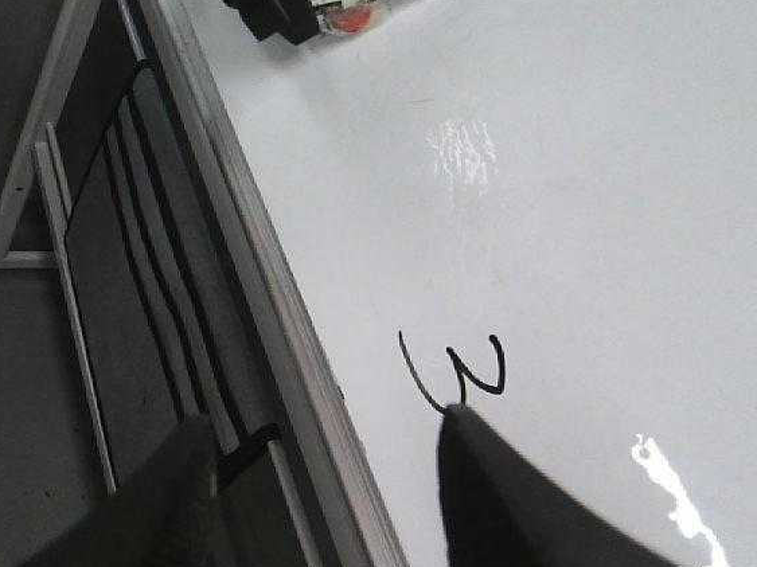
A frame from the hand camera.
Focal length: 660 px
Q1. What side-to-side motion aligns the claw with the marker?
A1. Right: 16 mm.

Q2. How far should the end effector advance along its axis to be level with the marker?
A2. 386 mm.

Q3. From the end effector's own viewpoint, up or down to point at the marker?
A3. Up.

